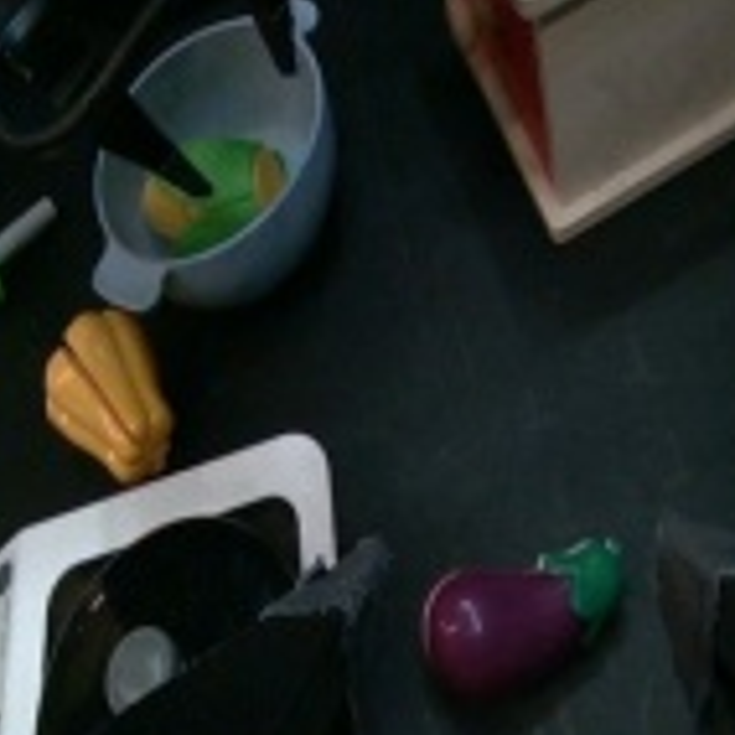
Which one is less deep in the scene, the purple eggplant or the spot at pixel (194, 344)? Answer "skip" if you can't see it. purple eggplant
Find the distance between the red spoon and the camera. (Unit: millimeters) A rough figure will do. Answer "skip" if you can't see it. skip
